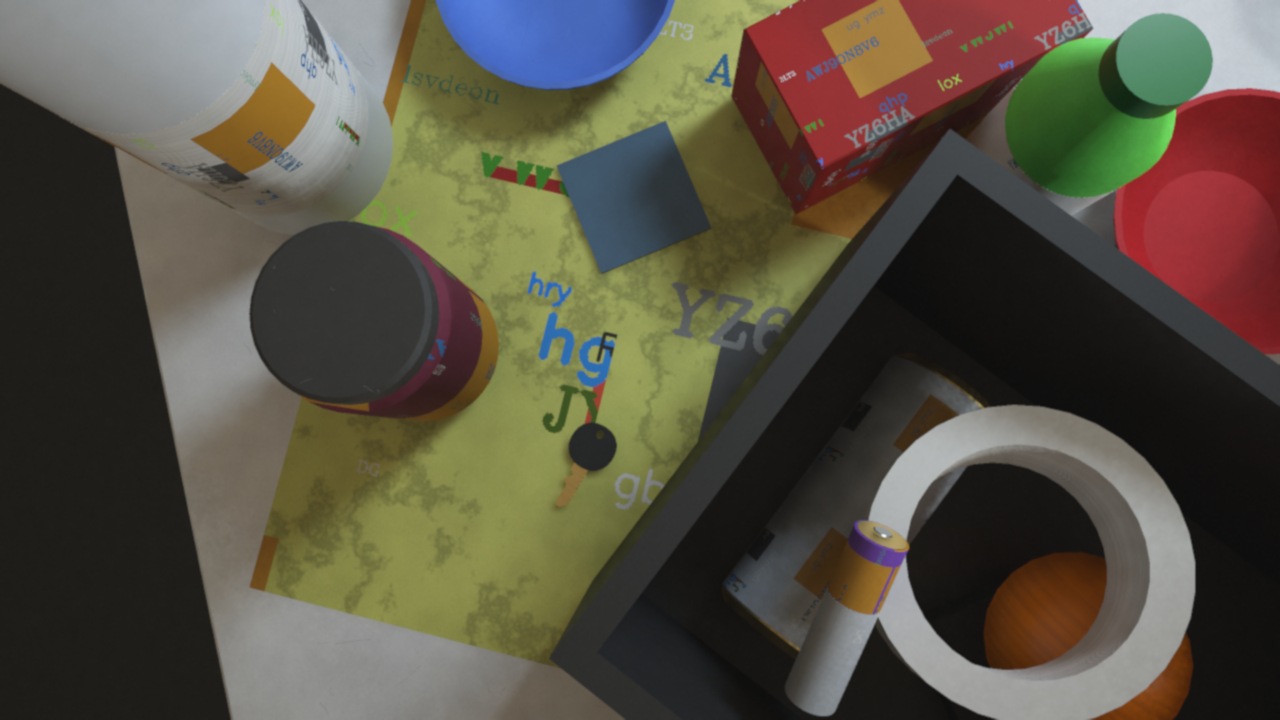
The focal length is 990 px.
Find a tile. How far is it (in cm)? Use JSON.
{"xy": [633, 197], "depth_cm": 47.5}
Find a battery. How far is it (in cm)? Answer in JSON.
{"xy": [845, 617], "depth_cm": 31.7}
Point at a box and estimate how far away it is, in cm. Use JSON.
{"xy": [882, 79], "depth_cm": 39.8}
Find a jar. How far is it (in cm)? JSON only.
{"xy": [371, 325], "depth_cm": 34.3}
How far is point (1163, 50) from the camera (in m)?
0.313
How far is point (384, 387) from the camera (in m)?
0.342
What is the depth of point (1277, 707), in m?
0.445
